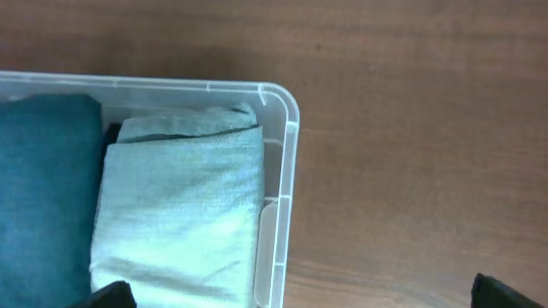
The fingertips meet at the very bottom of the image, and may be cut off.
required lateral move for the blue cloth @ x=35, y=135 ... Left.
sensor-to-blue cloth @ x=35, y=135 distance ... 27.3 cm.
